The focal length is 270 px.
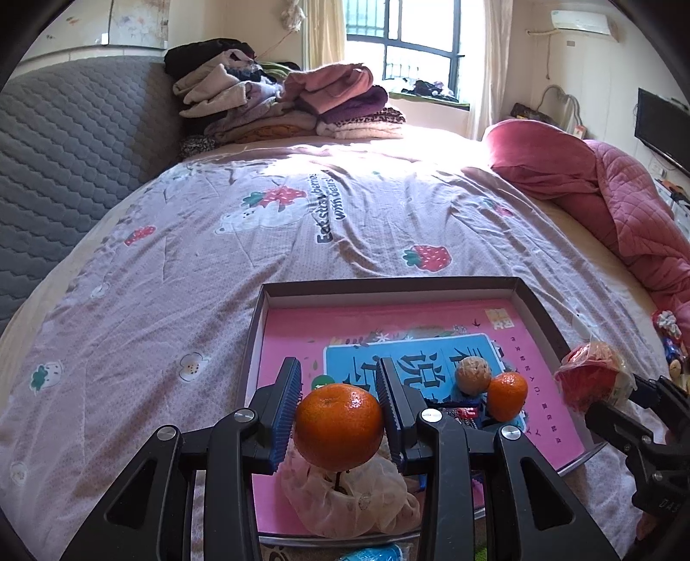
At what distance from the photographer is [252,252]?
1.110ft

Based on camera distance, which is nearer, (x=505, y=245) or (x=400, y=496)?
(x=400, y=496)

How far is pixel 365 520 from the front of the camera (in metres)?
0.106

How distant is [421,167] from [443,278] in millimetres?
468

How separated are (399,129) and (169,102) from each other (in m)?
1.026

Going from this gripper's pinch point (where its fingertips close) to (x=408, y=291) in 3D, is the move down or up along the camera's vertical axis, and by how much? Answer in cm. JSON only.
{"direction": "up", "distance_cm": 3.9}

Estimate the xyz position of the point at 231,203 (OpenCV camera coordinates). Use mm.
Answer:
(-200, -169, 440)

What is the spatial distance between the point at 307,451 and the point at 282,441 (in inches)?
0.72

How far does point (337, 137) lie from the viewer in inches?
36.08

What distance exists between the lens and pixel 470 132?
2.202 meters

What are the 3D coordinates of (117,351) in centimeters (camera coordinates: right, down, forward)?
(-24.4, 6.1, 21.1)

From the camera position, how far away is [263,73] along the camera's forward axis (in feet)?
3.068

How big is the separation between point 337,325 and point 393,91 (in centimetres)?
289.4

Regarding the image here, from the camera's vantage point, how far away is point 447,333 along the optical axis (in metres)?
0.251

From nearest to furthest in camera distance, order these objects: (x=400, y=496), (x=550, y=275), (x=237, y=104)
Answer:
1. (x=400, y=496)
2. (x=550, y=275)
3. (x=237, y=104)

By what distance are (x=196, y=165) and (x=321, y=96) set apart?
55.3 centimetres

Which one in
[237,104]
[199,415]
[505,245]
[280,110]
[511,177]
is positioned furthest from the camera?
[280,110]

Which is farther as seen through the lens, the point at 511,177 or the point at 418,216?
the point at 511,177

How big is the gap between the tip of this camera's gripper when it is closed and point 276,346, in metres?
0.123

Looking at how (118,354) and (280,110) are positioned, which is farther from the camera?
(280,110)

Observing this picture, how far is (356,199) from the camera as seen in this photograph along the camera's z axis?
0.456 metres

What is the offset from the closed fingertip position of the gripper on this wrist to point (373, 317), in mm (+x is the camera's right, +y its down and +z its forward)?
(33, -13, 135)

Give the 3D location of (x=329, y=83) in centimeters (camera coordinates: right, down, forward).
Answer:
(-4.6, -83.9, 80.6)

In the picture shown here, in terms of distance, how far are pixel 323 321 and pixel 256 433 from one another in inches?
7.43

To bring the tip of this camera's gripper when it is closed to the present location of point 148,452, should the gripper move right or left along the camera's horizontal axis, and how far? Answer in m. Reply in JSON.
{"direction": "left", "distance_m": 0.058}

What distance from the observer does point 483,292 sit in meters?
0.282

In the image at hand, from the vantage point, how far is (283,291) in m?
0.266
